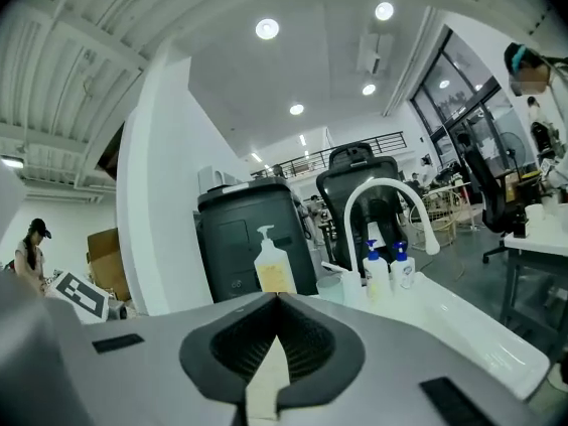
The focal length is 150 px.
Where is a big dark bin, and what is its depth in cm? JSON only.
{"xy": [247, 234], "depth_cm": 72.9}
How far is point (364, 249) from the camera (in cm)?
83.9
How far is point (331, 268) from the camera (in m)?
0.412
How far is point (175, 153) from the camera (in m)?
0.657
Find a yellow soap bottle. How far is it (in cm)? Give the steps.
Location: (274, 263)
Endpoints: (254, 266), (287, 257)
Size in the image = sqrt((287 - 254)^2 + (266 - 257)^2) = 34 px
Physical size ≈ 10.1 cm
Depth = focal length * physical size / size in the image = 150 * 10.1 / 34 = 44.6 cm
